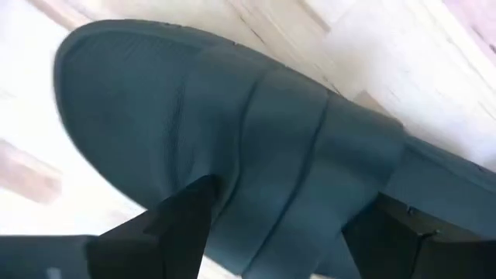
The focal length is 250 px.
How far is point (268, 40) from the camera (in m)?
0.108
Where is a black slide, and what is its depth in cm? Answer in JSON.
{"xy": [184, 108], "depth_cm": 10.9}
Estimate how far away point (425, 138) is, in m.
0.127
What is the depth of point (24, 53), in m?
0.112
